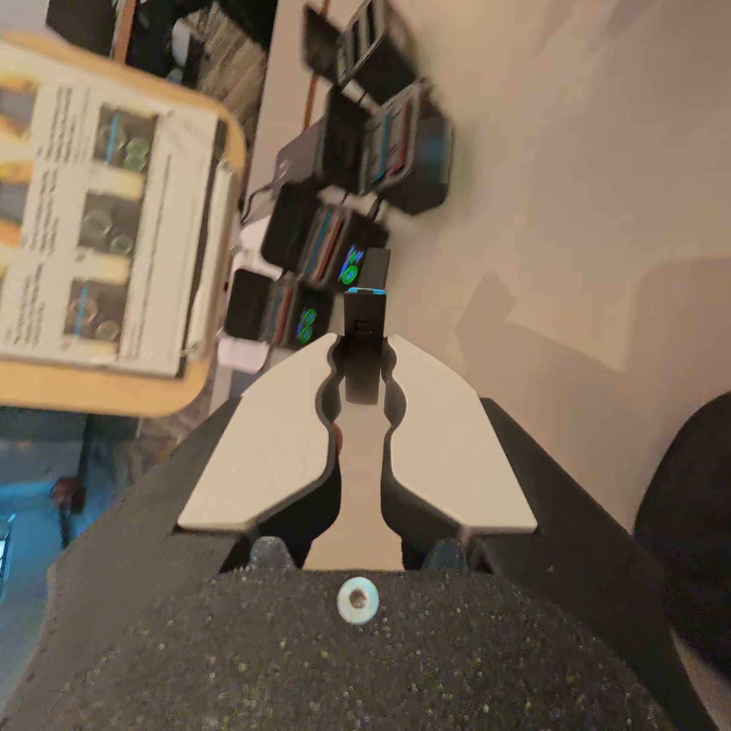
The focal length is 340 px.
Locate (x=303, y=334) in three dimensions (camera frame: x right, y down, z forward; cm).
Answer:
(-6.5, -3.3, 35.4)

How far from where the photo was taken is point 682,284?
17.2 cm

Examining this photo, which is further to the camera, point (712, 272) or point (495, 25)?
point (495, 25)

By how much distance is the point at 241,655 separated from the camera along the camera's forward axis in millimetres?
44

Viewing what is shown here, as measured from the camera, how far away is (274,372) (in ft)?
0.339

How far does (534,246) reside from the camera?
0.744ft

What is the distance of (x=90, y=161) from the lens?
335mm

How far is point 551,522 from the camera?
64 millimetres

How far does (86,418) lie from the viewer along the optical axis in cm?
479.5

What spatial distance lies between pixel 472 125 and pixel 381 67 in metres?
0.108

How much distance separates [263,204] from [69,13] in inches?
70.82

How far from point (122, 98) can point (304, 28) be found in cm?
19.5

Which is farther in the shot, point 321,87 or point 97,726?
point 321,87

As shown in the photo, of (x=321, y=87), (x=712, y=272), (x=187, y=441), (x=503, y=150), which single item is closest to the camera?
(x=187, y=441)

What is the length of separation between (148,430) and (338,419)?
371.6 cm

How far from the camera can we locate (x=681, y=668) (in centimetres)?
4.7

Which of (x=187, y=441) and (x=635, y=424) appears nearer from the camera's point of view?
(x=187, y=441)

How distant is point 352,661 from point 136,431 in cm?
444.1

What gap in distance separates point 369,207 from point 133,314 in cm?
26.6

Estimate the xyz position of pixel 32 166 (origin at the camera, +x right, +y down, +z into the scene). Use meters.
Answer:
(-0.315, -0.188, 0.321)

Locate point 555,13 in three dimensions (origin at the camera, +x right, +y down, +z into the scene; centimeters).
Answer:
(13.0, -24.2, 23.5)

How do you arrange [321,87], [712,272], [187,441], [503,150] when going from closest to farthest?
[187,441] < [712,272] < [503,150] < [321,87]

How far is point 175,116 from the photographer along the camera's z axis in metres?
0.357
